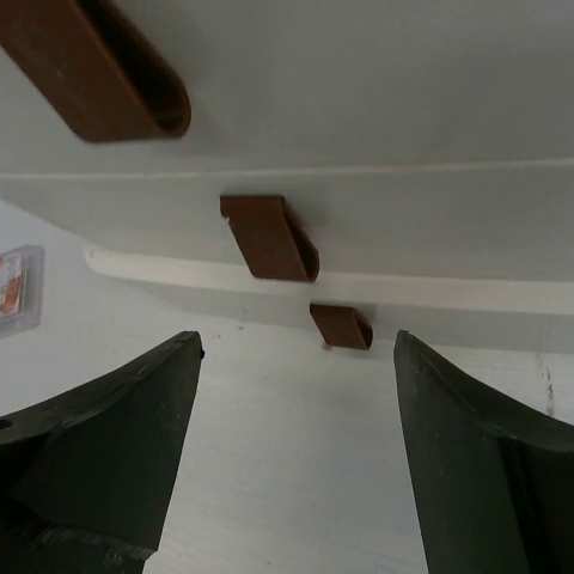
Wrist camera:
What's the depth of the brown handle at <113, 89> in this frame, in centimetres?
~7.7 cm.

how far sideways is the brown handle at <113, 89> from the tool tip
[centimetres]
Left by 2.7 cm.

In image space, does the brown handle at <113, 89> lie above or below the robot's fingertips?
Above.

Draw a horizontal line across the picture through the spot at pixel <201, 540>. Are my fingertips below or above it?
Above.

